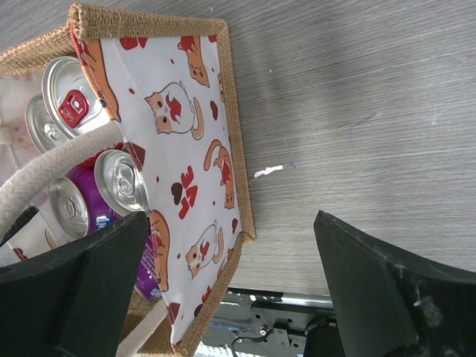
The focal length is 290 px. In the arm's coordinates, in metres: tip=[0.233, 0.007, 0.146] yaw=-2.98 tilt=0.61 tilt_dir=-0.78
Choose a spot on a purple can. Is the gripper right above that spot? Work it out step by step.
Purple can: pixel (82, 211)
Going straight down, the gripper lands at: (289, 147)
Offset right in the picture ≈ -0.140 m
Offset up in the picture ≈ -0.038 m
Picture right, in the arm's axes = (cos(yaw), sin(yaw)) = (cos(-2.98), sin(-2.98)) = (-0.987, -0.161)
Picture up, in the arm's axes = (-sin(yaw), cos(yaw)) = (0.161, -0.987)
Move = offset right · picture right + offset up · picture up = -0.140 · (-0.987, -0.161) + (-0.038) · (0.161, -0.987) = (0.132, 0.060) m
Target = tip + move = (0.233, 0.007) + (0.132, 0.060) = (0.365, 0.067) m
Distance to move = √(0.132² + 0.060²) = 0.145 m
Lined up (within 0.02 m)? 0.145 ≥ 0.02, so no
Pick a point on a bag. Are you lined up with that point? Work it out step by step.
Bag: pixel (159, 71)
Going straight down, the gripper lands at: (289, 147)
Offset right in the picture ≈ -0.056 m
Offset up in the picture ≈ 0.069 m
Picture right, in the arm's axes = (cos(yaw), sin(yaw)) = (cos(-2.98), sin(-2.98)) = (-0.987, -0.161)
Picture up, in the arm's axes = (-sin(yaw), cos(yaw)) = (0.161, -0.987)
Move = offset right · picture right + offset up · picture up = -0.056 · (-0.987, -0.161) + 0.069 · (0.161, -0.987) = (0.066, -0.059) m
Target = tip + move = (0.233, 0.007) + (0.066, -0.059) = (0.299, -0.052) m
Distance to move = √(0.066² + (-0.059)²) = 0.089 m
Lined up (within 0.02 m)? 0.089 ≥ 0.02, so no
